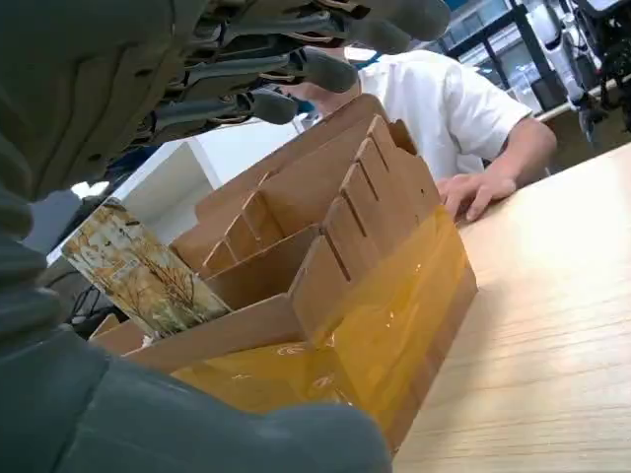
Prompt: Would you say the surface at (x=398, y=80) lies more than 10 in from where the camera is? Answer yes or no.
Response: Yes.

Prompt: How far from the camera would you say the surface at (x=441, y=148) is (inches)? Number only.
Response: 29.5

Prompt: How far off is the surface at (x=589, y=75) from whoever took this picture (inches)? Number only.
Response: 66.0

